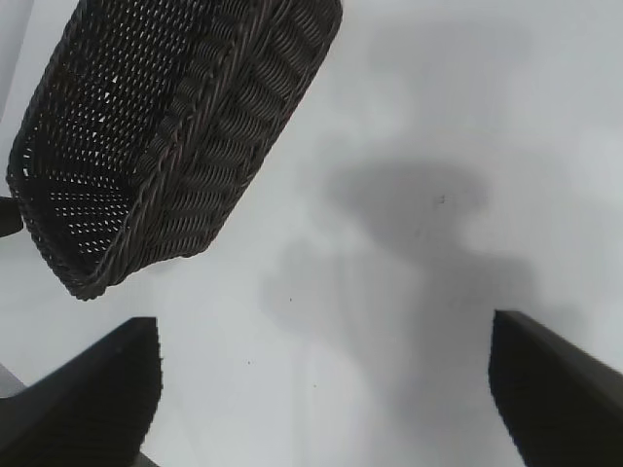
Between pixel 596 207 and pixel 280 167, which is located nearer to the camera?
pixel 596 207

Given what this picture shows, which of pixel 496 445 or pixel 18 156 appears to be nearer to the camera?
pixel 496 445

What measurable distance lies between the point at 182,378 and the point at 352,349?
14.7cm

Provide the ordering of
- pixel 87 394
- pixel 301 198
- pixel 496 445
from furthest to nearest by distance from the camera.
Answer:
pixel 301 198
pixel 496 445
pixel 87 394

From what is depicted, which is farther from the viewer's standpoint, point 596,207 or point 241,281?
point 241,281

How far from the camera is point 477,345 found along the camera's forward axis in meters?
0.270

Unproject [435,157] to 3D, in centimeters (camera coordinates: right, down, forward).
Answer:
(7.5, -4.1, 30.9)

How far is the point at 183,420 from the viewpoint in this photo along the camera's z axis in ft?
1.206

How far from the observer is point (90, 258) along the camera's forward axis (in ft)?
1.213

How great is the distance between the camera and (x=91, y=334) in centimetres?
44.7

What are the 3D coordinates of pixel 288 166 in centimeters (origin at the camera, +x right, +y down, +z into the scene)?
(-1.9, -4.2, 37.0)

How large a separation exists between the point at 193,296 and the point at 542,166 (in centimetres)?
26.3

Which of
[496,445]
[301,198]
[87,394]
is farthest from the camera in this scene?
[301,198]

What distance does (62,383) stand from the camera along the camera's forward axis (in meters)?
0.088

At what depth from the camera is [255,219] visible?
0.375 m

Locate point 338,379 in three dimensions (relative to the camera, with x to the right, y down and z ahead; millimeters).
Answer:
(14, 97, 308)

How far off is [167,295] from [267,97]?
182 millimetres

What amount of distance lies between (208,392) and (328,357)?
0.103m

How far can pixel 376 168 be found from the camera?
33.0 centimetres

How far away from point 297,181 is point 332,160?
3.1cm

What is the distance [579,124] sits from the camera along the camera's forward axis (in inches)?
10.62

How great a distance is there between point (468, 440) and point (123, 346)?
0.218 m

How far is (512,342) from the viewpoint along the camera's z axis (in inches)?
4.28
